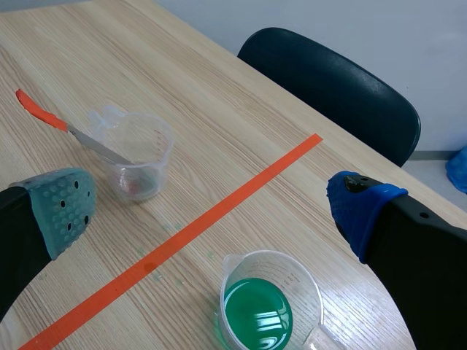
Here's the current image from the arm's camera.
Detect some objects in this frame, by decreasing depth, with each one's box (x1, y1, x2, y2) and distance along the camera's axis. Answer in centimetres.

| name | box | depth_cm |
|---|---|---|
| black chair | [238, 28, 420, 166] | 57.7 |
| clear plastic measuring cup | [89, 106, 174, 200] | 38.7 |
| clear plastic measuring cup | [217, 250, 345, 350] | 28.7 |
| orange tape strip | [20, 134, 323, 350] | 27.5 |

